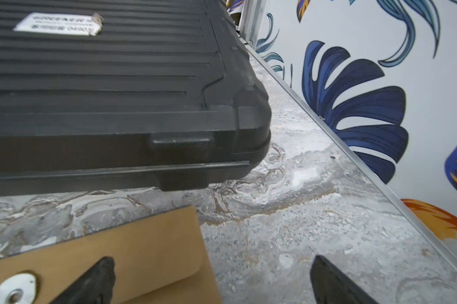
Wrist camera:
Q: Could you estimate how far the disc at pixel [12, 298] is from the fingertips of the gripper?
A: That's about 13.4 cm.
